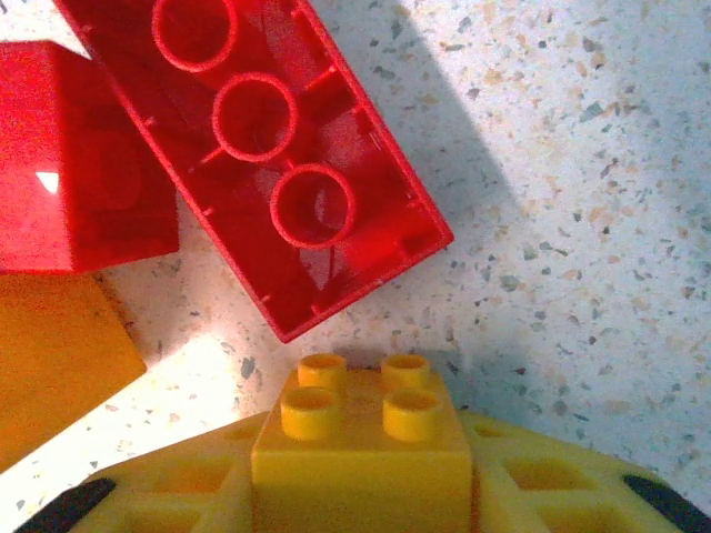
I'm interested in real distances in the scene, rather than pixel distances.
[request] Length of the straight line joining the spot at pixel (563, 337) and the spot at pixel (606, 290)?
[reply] Approx. 12 millimeters.
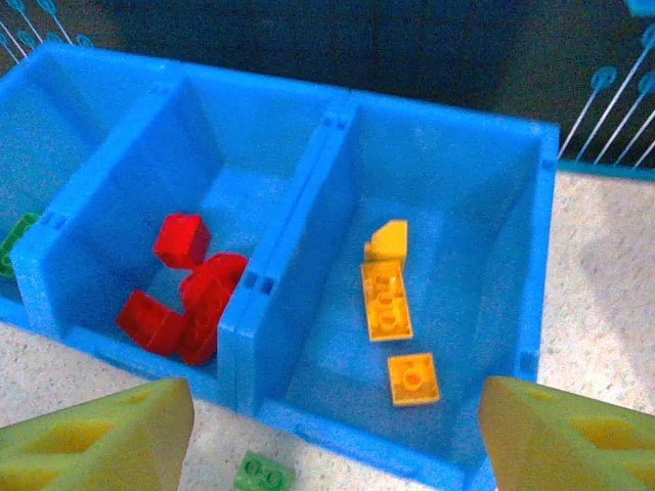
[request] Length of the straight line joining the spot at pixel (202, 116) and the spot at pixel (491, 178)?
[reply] Approx. 257 millimeters.
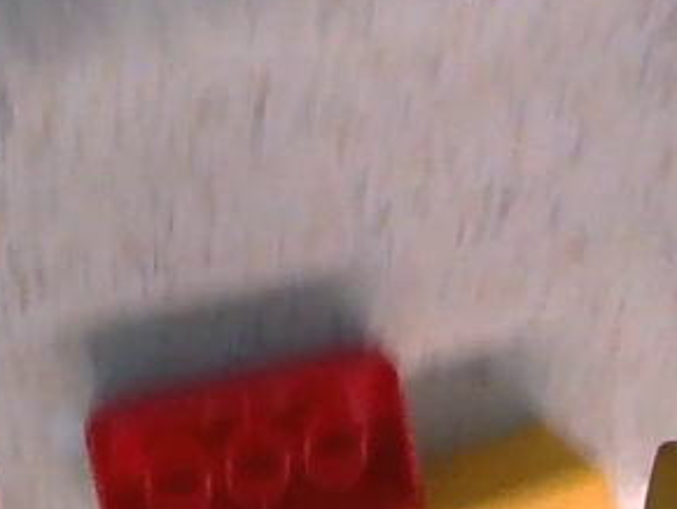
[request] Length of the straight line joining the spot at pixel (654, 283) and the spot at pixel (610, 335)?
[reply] Approx. 16 millimeters.
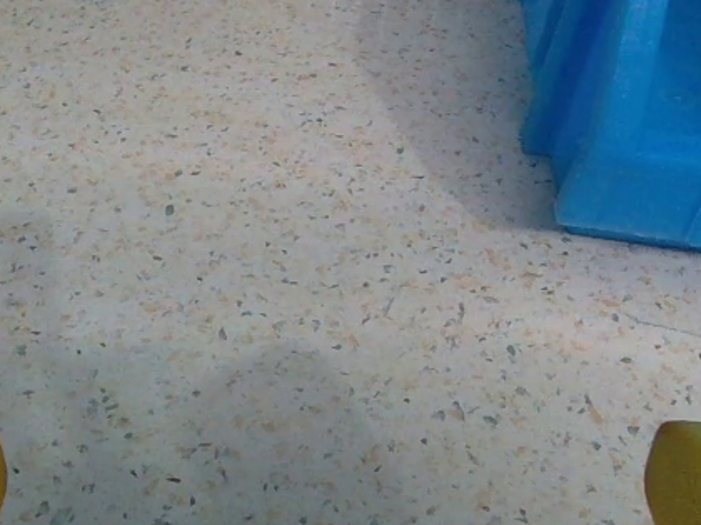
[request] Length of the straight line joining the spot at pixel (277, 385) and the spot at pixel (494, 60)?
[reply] Approx. 203 millimeters.
